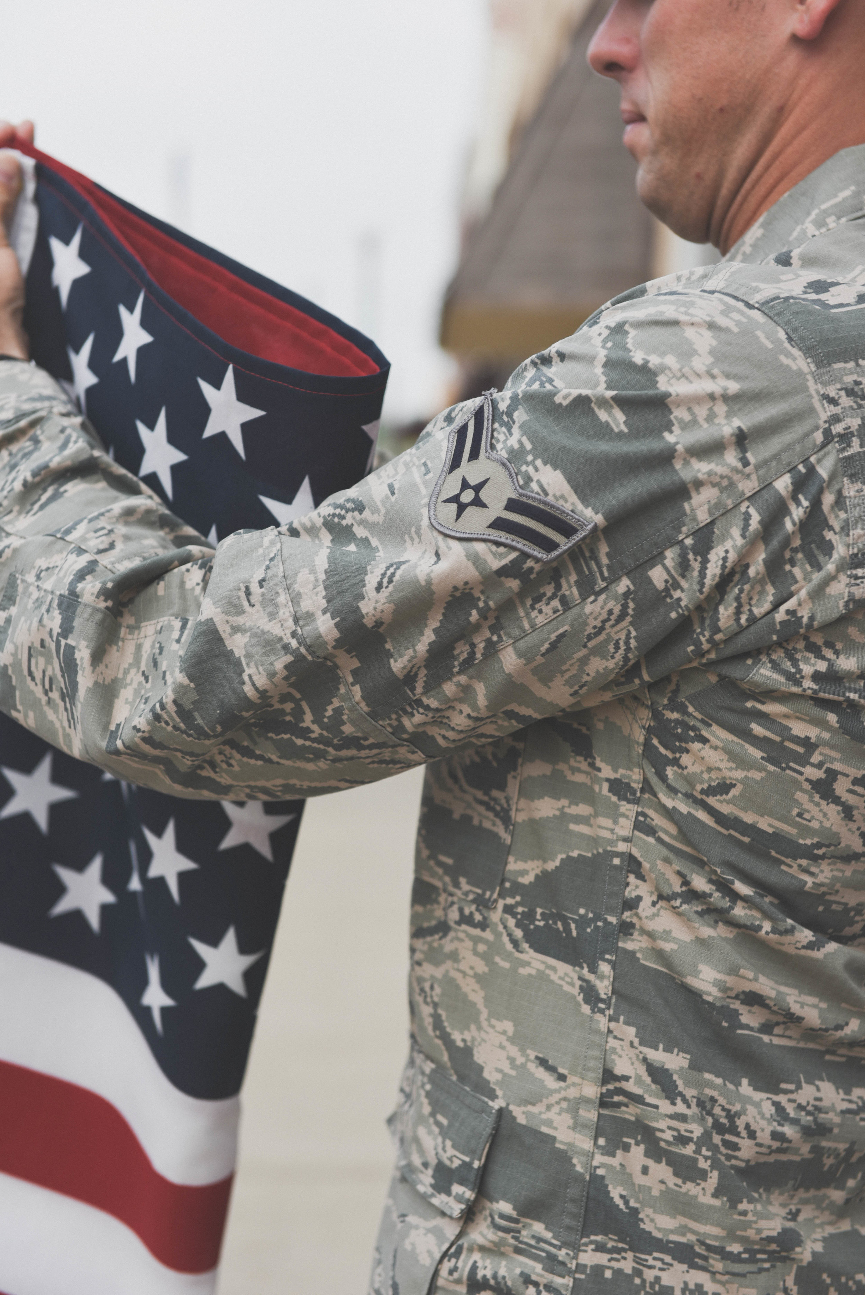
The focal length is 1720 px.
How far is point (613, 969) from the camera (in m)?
1.079
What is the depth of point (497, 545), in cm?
98.3
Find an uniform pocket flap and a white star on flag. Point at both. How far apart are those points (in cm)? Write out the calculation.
Uniform pocket flap: pixel (440, 1135), depth ≈ 112.7 cm
White star on flag: pixel (227, 411), depth ≈ 118.3 cm
Offset in the image plane ≈ 50.5 cm
Depth offset = 118.3 − 112.7 = 5.6 cm
Distance = √(offset in the image plane² + depth offset²) = √(50.5² + 5.6²) = 50.8 cm
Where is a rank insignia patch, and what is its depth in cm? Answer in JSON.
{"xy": [497, 497], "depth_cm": 98.6}
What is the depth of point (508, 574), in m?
0.984
